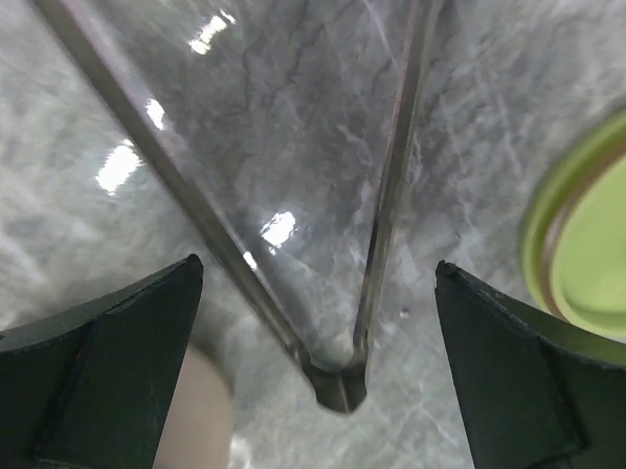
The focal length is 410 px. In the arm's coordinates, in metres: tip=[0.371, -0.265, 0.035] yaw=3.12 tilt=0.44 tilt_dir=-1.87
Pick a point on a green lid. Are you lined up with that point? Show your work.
Green lid: pixel (597, 228)
Spot straight below the gripper: (313, 245)
Offset right in the picture ≈ 0.114 m
Offset up in the picture ≈ 0.006 m
Picture right, in the arm's axes = (cos(yaw), sin(yaw)) = (cos(3.12), sin(3.12)) = (-1.000, 0.022)
Picture up, in the arm's axes = (-sin(yaw), cos(yaw)) = (-0.022, -1.000)
Move = offset right × picture right + offset up × picture up = 0.114 × (-1.000, 0.022) + 0.006 × (-0.022, -1.000) = (-0.114, -0.003) m
New position = tip + move = (0.371, -0.265) + (-0.114, -0.003) = (0.257, -0.268) m
Length of the move = √((-0.114)² + (-0.003)²) = 0.114 m
Lined up (within 0.02 m)? 0.114 ≥ 0.02, so no
